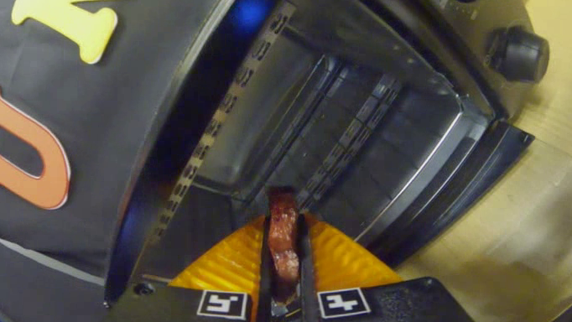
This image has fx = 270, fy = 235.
> Can you tell how far point (134, 8) is from the camera? A rough figure will do.
14 in.
> Estimate the true distance between point (134, 8) and the open black toaster oven at (362, 82). A rough figure will do.
17 in.
> So how far is point (73, 105) from point (101, 144)? A rough figure will do.
4 in.
> What is the distance between the camera and the open black toaster oven at (362, 82)? A rough figure will do.
9 in.
